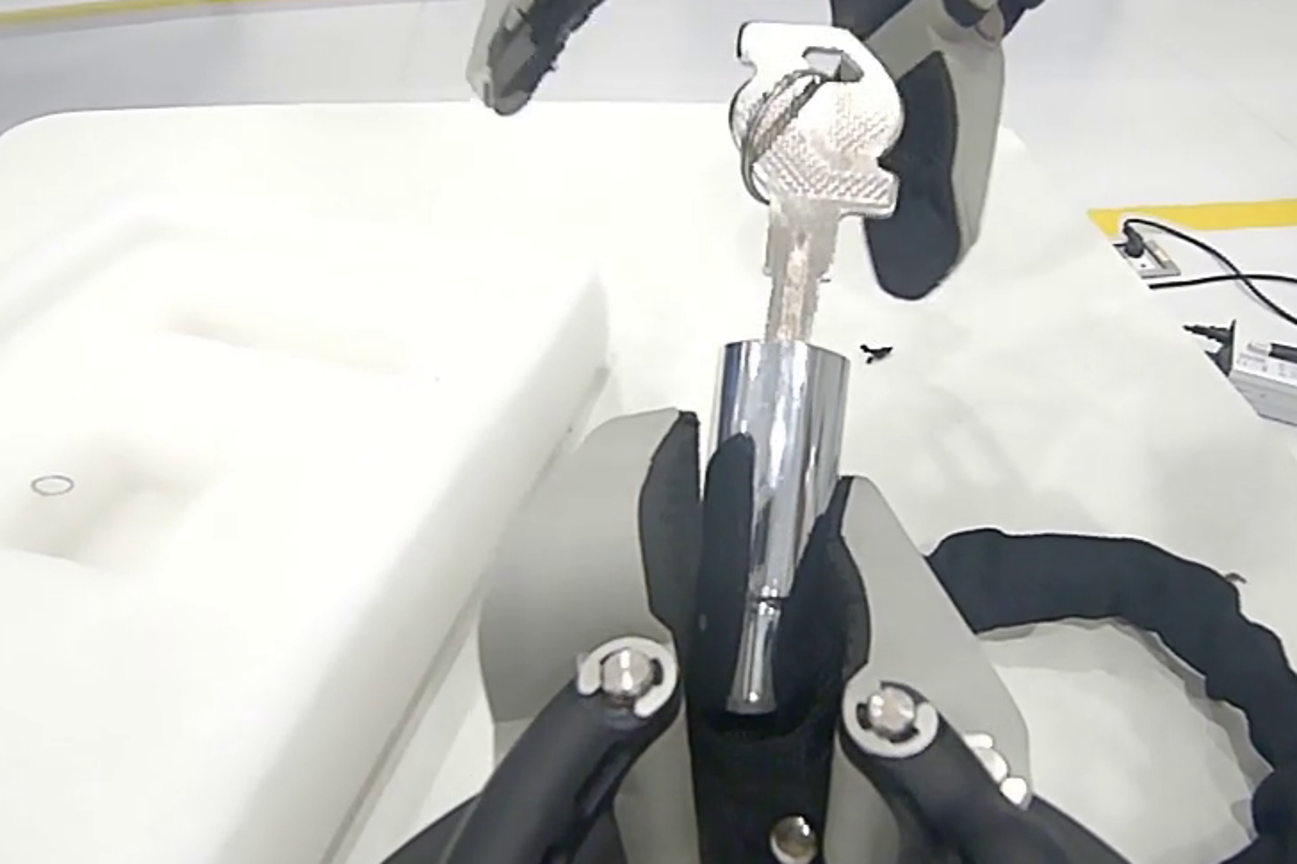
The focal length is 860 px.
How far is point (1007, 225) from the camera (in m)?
0.455
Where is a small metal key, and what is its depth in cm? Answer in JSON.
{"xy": [816, 113], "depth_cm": 11.6}
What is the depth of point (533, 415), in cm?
28.4
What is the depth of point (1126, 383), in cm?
36.5
